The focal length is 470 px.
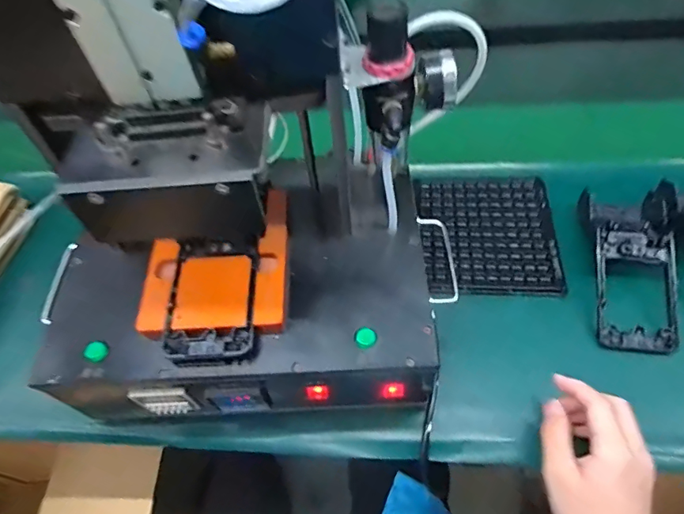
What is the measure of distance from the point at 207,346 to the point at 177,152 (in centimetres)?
15.0

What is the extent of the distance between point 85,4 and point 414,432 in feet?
1.312

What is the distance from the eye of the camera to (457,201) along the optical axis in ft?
1.886

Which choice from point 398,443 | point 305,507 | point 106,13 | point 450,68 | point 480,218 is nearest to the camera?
point 106,13

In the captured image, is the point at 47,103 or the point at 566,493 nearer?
the point at 47,103

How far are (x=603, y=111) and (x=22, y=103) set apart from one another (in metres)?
0.723

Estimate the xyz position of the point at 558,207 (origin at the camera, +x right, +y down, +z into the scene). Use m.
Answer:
(0.254, -0.057, 0.555)

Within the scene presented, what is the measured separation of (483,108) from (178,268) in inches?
21.31

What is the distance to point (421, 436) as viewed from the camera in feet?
1.396

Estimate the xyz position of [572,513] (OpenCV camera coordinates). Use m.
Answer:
(0.173, 0.193, 0.352)

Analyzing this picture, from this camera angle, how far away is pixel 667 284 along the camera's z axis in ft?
1.552

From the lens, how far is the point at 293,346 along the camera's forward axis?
0.372 meters

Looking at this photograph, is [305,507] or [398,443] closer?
[398,443]

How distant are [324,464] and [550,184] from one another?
2.552ft

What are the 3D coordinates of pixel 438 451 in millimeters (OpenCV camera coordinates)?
(88, 178, 426)

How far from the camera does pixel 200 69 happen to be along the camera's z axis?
280 mm

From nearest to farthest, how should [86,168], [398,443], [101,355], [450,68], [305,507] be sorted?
[86,168], [450,68], [101,355], [398,443], [305,507]

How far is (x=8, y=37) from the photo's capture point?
29.2 cm

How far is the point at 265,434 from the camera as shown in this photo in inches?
17.93

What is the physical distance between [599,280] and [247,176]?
1.260 feet

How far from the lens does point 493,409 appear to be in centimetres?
47.8

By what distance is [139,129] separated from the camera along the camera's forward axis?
0.296m

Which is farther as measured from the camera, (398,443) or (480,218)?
(480,218)
